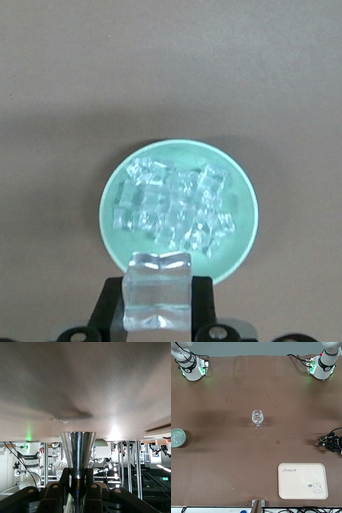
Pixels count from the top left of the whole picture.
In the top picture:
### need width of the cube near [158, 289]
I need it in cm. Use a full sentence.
In reality, the cube near [158, 289] is 2.3 centimeters wide.

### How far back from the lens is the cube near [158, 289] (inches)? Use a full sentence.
The estimated depth of the cube near [158, 289] from the camera is 5.8 inches.

